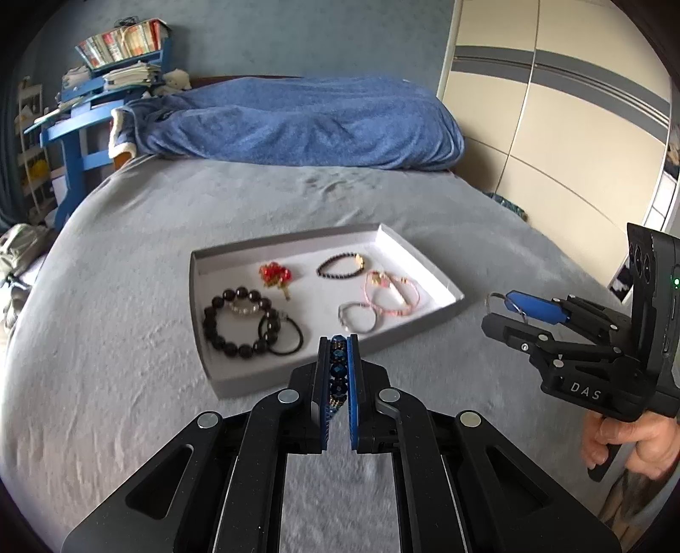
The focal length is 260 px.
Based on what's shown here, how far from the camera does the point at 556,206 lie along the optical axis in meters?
0.97

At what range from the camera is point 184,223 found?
0.41 meters

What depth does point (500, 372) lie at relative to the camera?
25.6 centimetres

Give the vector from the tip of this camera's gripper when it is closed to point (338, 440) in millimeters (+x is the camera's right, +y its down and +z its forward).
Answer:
(-1, 94, 54)

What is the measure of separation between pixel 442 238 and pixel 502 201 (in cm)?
100.2

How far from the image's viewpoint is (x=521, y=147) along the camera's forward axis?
1090 mm

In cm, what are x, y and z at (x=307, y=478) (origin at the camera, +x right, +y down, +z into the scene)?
(-2.5, 14.8, 15.6)

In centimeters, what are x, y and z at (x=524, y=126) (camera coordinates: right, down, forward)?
(104.9, -88.3, 101.7)

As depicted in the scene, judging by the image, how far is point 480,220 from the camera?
651mm

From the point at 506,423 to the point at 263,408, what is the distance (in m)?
0.26

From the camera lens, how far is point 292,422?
68 millimetres

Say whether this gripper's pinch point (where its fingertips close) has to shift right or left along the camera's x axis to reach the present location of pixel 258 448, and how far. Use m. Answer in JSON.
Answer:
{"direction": "left", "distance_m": 0.020}

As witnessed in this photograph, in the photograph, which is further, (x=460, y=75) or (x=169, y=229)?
(x=460, y=75)

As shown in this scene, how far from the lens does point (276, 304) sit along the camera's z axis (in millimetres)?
294

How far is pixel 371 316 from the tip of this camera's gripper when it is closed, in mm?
175

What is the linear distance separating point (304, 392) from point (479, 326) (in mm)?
307

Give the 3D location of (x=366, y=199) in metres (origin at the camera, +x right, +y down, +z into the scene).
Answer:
(0.062, -0.195, 0.601)

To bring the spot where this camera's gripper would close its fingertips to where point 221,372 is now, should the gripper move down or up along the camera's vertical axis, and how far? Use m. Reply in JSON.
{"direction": "down", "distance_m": 0.048}

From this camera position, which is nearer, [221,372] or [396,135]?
[221,372]

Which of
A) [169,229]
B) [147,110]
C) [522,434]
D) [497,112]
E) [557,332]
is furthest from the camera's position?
[497,112]

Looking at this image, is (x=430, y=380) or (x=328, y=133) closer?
(x=430, y=380)

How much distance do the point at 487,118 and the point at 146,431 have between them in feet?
6.45

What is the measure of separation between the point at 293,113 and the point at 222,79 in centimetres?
85.1

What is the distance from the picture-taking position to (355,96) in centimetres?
91.5

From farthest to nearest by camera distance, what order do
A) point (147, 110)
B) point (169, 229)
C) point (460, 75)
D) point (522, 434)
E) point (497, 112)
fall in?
point (460, 75) → point (497, 112) → point (147, 110) → point (169, 229) → point (522, 434)

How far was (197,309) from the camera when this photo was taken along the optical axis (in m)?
0.25

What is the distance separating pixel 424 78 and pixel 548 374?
216.3cm
